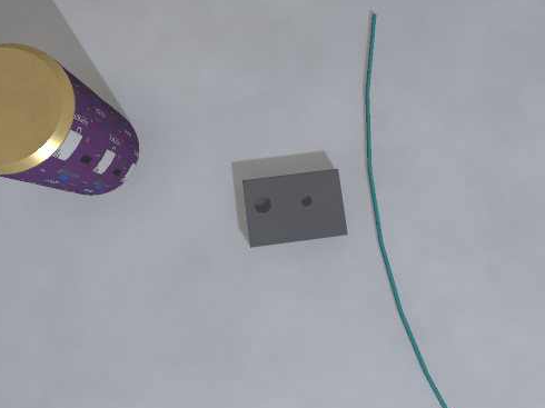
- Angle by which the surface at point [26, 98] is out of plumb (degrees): 90°
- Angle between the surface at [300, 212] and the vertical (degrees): 89°
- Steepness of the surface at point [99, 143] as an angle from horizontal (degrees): 90°
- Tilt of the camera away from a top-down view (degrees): 4°
